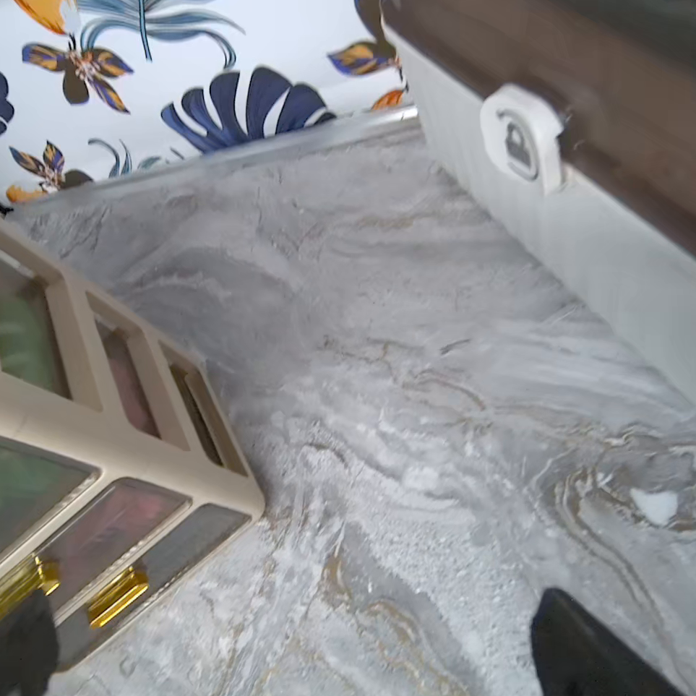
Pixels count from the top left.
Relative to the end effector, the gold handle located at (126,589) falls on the left.
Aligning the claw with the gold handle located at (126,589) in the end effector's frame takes 11.6 centimetres to the left and 18.9 centimetres down.
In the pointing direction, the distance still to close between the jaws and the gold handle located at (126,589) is 15.4 centimetres.
